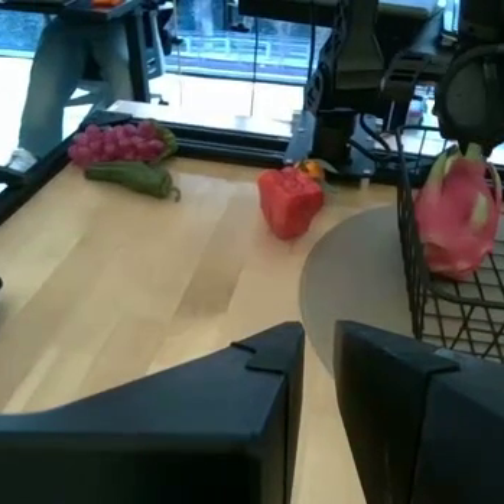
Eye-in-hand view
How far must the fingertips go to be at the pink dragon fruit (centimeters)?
38.5 cm.
